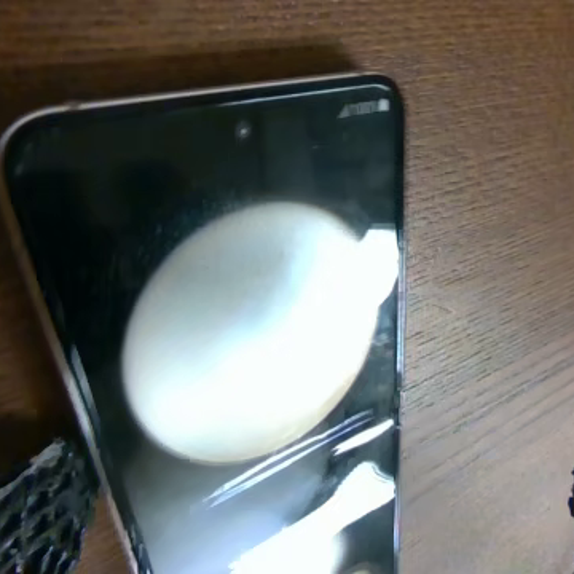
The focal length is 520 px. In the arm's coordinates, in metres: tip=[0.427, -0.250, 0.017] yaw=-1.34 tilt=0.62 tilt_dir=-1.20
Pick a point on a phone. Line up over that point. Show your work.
Phone: pixel (203, 200)
Going straight down, the gripper lands at: (280, 412)
Offset right in the picture ≈ -0.014 m
Offset up in the picture ≈ 0.047 m
Picture right, in the arm's axes = (cos(yaw), sin(yaw)) = (cos(-1.34), sin(-1.34)) = (0.229, -0.973)
Picture up, in the arm's axes = (-sin(yaw), cos(yaw)) = (0.973, 0.229)
Move = offset right × picture right + offset up × picture up = -0.014 × (0.229, -0.973) + 0.047 × (0.973, 0.229) = (0.043, 0.024) m
Target = tip + move = (0.427, -0.250) + (0.043, 0.024) = (0.470, -0.226) m
Distance to move = √(0.043² + 0.024²) = 0.049 m
Lined up already (within 0.02 m)? 0.049 ≥ 0.02, so no
